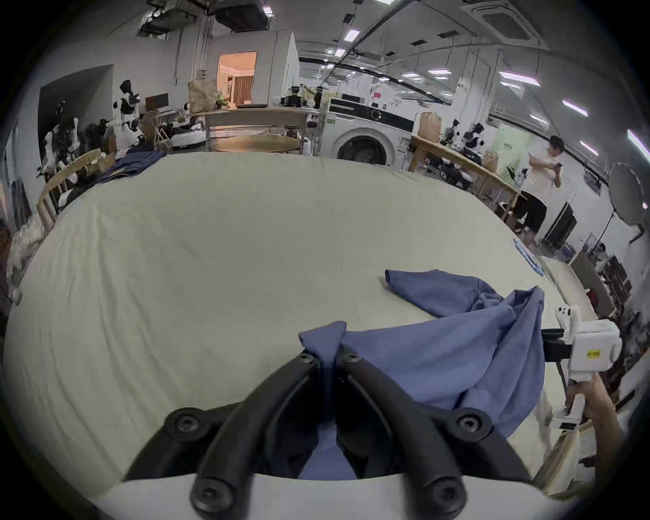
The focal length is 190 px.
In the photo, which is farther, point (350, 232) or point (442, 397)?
point (350, 232)

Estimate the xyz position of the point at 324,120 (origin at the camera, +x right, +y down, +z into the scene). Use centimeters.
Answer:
(-0.5, -84.3, 96.6)

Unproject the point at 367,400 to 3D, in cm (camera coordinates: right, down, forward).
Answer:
(1.7, 5.7, 6.4)

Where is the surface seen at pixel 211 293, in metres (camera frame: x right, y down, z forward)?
(-0.141, 0.041, 0.212)

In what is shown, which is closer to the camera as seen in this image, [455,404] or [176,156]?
[455,404]

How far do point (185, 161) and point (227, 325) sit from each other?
696mm

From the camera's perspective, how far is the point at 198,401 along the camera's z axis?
124 mm

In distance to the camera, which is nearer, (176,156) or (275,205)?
(275,205)

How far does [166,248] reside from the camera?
0.24m

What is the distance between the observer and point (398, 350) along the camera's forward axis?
13.9 cm

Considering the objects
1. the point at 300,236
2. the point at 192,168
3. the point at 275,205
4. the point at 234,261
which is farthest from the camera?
the point at 192,168

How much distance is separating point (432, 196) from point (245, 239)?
66.9 centimetres

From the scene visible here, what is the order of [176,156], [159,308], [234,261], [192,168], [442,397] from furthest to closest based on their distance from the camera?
[176,156], [192,168], [234,261], [159,308], [442,397]

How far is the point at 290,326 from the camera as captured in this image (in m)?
0.21

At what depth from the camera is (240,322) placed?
0.20 metres

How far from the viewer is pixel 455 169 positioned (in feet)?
10.17

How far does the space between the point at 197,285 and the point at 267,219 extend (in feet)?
0.57

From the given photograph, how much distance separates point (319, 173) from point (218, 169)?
31.9 centimetres

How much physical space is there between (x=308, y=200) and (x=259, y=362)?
34.4 centimetres

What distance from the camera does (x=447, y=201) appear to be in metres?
0.65

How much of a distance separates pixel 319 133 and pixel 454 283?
3.947 feet

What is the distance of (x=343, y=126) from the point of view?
981 millimetres

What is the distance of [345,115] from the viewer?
932 mm
